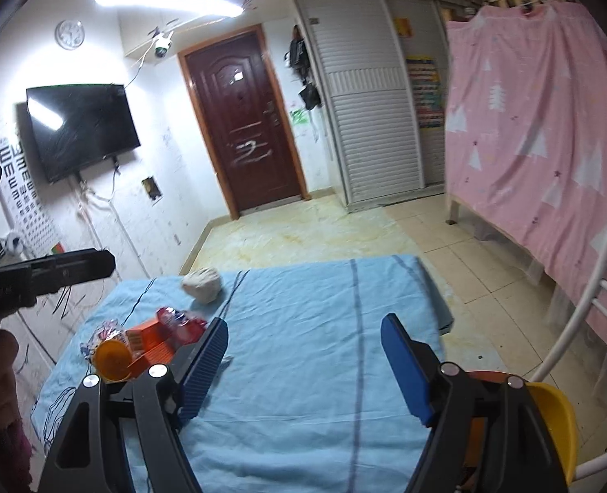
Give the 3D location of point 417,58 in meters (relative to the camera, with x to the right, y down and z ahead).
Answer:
(0.998, -1.665, 1.565)

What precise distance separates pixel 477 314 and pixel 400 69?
1.911m

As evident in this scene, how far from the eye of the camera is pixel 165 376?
0.066 m

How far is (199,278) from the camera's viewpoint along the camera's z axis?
12.66 inches

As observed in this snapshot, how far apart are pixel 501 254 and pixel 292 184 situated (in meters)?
2.128

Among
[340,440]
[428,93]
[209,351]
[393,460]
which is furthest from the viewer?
[428,93]

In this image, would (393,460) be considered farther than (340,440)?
No

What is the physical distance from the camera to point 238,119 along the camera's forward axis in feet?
7.547

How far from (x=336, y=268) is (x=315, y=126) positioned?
2.325 metres

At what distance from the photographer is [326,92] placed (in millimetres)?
1676

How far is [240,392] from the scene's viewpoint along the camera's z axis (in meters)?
0.198

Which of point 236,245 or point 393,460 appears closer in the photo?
point 393,460

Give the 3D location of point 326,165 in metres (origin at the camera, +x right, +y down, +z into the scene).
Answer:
(0.250, -0.865, 2.582)

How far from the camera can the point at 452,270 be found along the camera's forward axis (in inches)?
50.34

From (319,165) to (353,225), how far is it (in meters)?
0.931

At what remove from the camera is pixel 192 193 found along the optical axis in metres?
2.469

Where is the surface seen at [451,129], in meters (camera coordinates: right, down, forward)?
(0.979, -0.792, 1.322)

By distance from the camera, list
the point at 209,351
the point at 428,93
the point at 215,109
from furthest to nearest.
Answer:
the point at 215,109 > the point at 428,93 > the point at 209,351

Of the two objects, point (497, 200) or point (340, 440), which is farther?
point (497, 200)

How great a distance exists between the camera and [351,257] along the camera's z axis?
1.652m

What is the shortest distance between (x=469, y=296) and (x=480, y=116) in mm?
1038

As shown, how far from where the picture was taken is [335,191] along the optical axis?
100.92 inches

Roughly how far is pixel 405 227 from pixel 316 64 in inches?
57.10
